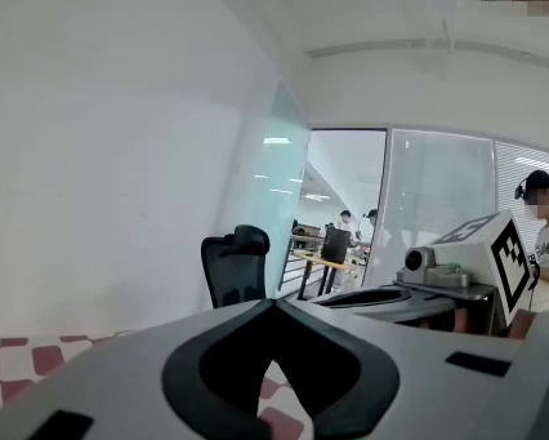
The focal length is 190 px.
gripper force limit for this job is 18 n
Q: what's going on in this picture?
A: it's a wide-angle view from a gripper in a white office-like room, with a dark chair, a white box with black and white marker patterns, a glass partition and a few people off to the right and in the back.
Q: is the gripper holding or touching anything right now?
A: no, it doesn't look like it's holding anything.
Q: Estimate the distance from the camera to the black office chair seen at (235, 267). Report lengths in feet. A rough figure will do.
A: 3ft.
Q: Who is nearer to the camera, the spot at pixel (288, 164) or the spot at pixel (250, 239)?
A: The spot at pixel (250, 239).
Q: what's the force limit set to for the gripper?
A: the gripper force limit is 18 n.
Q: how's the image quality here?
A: bright but a bit soft, with wide-angle distortion
